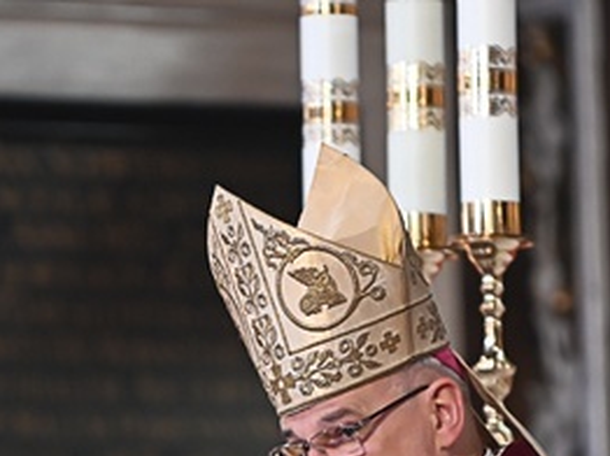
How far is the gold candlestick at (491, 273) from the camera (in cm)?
858.8
